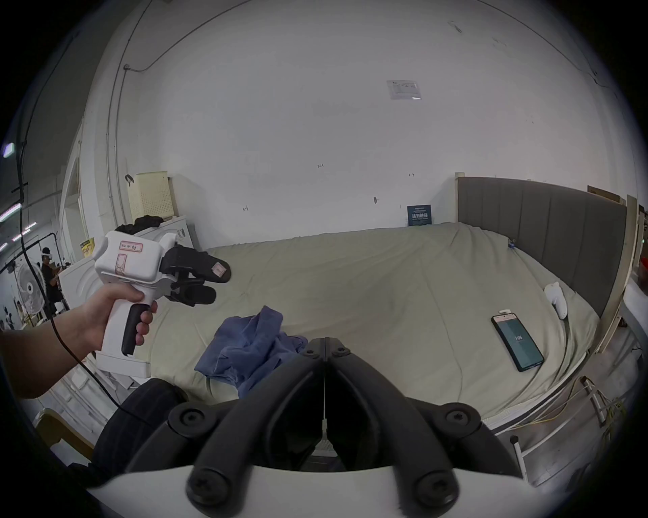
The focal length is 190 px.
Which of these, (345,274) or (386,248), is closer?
(345,274)

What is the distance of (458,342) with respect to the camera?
305 millimetres

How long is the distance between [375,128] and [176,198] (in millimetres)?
1885

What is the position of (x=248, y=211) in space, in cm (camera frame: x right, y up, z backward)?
(-59.9, 38.2, -142.0)

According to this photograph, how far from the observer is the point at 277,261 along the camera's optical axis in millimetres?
894

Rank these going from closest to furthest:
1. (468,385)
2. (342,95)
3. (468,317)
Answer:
(468,385) → (468,317) → (342,95)

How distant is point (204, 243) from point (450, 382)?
1.972 metres

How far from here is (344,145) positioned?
1.135m

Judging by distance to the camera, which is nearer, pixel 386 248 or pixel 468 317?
pixel 468 317

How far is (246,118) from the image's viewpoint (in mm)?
1131

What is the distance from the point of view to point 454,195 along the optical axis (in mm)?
1121

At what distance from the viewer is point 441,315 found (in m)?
0.387

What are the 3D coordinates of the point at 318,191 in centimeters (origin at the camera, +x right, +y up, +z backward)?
(-4.0, 47.3, -128.6)

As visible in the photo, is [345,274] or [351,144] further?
[351,144]

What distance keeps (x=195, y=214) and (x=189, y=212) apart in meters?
0.089

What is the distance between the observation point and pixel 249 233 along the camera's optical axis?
1490mm

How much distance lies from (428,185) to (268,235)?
1249mm

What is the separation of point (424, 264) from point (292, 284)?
472 mm

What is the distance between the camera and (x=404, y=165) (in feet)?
3.674

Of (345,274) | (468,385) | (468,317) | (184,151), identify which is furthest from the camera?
(184,151)

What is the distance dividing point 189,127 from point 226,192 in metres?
0.808

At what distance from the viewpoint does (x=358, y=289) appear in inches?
21.87

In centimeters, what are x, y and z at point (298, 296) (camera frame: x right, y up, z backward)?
(-7.7, -11.3, -57.2)
